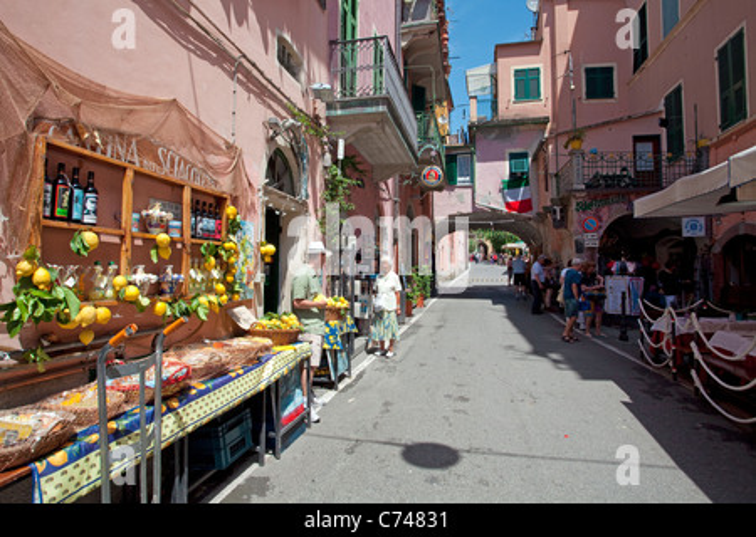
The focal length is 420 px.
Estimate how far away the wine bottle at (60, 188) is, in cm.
262.5
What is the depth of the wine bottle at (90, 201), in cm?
281.6
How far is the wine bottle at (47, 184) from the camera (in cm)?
254.6
